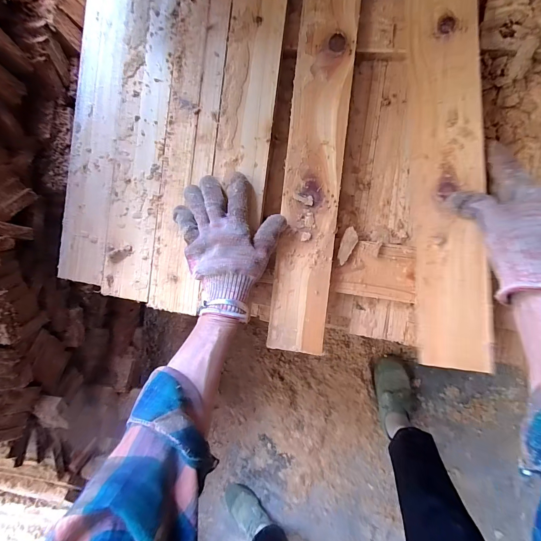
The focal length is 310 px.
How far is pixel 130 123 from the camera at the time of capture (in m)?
0.409

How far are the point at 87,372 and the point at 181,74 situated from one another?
659 millimetres

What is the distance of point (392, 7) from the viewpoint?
1.217 feet

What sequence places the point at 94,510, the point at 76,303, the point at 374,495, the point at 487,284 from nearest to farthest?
the point at 94,510 → the point at 487,284 → the point at 76,303 → the point at 374,495

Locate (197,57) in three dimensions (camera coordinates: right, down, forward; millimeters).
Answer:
(-98, -287, 391)

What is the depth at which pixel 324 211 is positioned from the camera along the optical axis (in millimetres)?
390

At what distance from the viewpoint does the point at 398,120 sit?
40.2 cm

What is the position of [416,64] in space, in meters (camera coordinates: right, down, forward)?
(0.176, -0.249, 0.358)

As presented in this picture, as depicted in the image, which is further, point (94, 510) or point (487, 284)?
point (487, 284)

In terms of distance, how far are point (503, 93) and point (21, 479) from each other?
1.064 m

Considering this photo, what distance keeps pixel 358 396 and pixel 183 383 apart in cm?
73.2

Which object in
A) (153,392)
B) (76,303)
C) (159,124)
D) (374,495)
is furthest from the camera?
(374,495)

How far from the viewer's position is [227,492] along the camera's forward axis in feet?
3.337

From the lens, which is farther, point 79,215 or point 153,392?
point 79,215

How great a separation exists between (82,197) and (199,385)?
325mm

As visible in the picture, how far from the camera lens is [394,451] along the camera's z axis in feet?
2.565

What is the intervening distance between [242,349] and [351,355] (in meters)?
0.338

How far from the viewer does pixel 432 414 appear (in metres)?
0.950

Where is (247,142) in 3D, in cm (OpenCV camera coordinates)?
(-3.1, -16.9, 39.2)

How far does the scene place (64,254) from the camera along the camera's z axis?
0.444 m

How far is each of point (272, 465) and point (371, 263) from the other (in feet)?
2.851

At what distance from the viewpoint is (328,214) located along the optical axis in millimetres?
389

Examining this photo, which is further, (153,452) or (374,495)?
(374,495)
